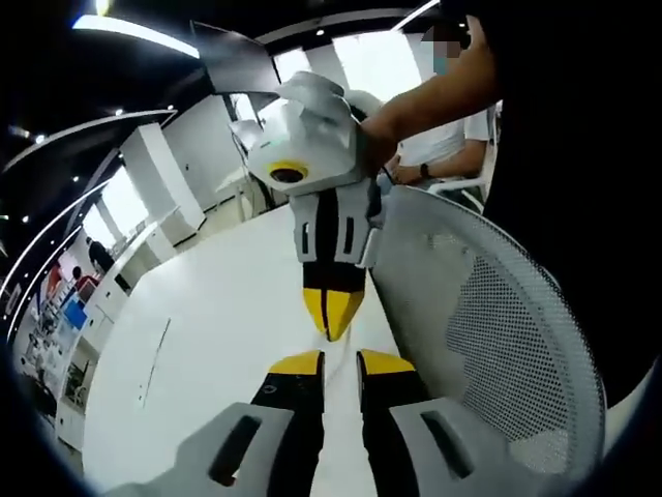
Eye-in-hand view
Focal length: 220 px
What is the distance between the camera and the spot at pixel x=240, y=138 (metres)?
Roughly 0.708m.

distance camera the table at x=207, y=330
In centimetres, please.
Roughly 40.8cm.

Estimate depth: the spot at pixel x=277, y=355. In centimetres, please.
Roughly 31.7cm.

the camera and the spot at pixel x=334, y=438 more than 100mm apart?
Yes.

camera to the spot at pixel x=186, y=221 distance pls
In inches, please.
Roughly 132.8in.

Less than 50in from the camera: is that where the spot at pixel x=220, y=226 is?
No.

